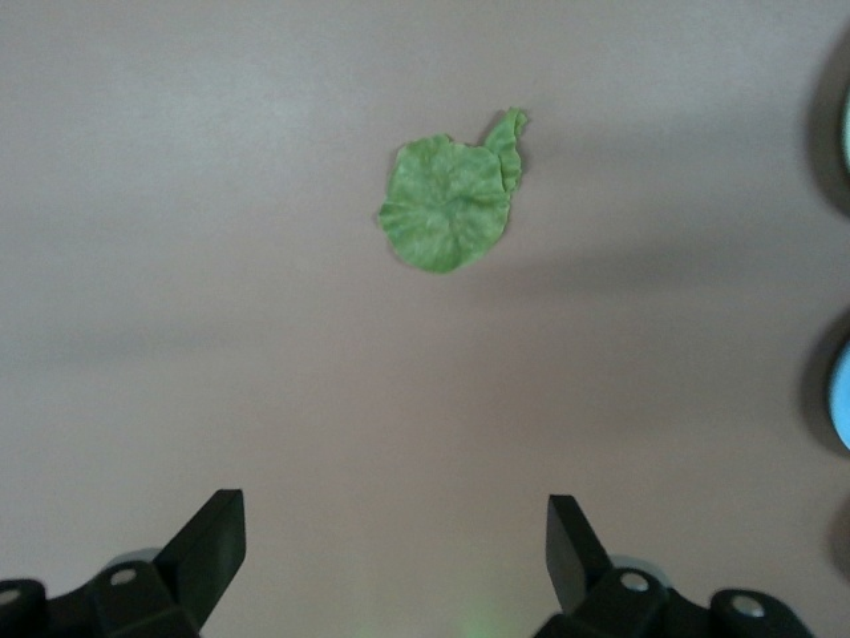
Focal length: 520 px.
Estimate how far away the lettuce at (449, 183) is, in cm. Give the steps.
Actual span ≈ 10.1 cm
Endpoints: (392, 168), (511, 200)
Apparent span = √((511 − 392)² + (200 − 168)²) = 123 px
Distance from the camera = focal length × actual span / apparent span = 520 × 10.1 / 123 = 42.7 cm
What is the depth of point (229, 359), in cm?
48.5
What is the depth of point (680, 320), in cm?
47.0
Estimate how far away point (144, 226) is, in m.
0.442
